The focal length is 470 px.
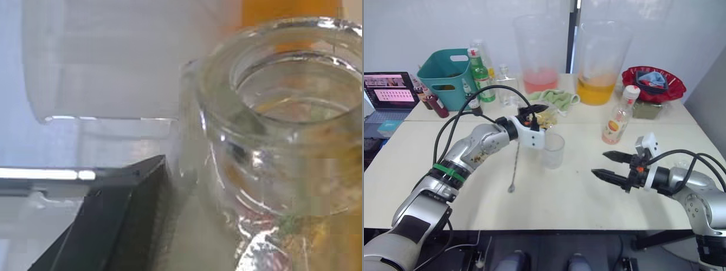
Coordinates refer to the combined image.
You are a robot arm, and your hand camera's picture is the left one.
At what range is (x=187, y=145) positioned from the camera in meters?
0.092

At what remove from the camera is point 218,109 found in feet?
0.273

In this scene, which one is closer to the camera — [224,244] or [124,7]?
[224,244]

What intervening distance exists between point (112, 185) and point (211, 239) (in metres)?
0.019

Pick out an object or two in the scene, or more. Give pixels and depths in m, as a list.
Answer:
- square bottle [314, 227]: 0.076 m

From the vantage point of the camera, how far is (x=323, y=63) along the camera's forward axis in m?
0.098

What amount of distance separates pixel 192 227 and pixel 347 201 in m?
0.027

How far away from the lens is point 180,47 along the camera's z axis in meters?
0.373

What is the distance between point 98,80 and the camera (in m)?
0.373

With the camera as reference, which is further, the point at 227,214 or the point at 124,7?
the point at 124,7

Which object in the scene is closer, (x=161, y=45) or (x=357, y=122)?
(x=357, y=122)

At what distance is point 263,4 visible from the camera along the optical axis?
0.377m

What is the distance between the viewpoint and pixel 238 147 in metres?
0.078

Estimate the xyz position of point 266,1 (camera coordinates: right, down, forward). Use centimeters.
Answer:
(7.0, -11.0, 37.7)

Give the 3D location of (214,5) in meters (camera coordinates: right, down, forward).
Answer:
(0.027, -0.105, 0.376)

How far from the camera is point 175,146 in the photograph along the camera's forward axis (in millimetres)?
94

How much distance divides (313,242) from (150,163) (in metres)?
0.035
